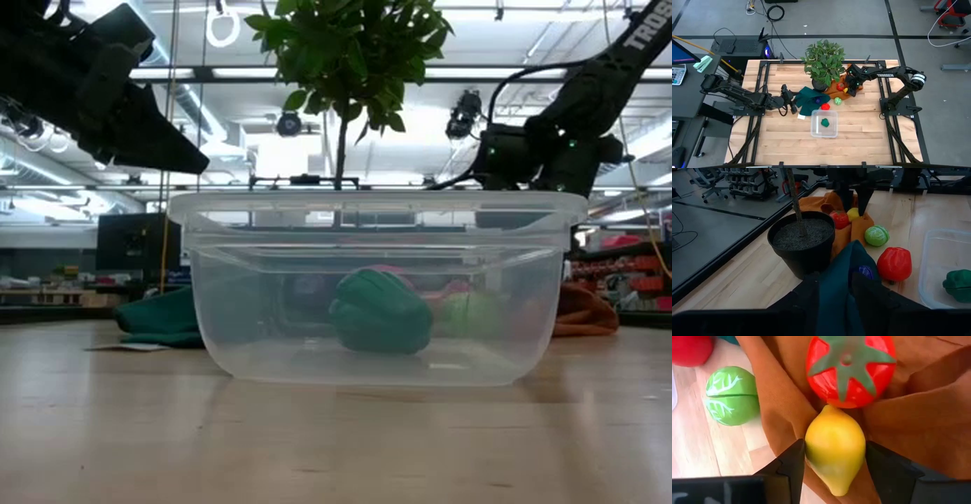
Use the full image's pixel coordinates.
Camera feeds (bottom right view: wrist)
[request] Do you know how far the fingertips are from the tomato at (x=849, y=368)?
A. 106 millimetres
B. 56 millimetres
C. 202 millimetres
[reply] B.
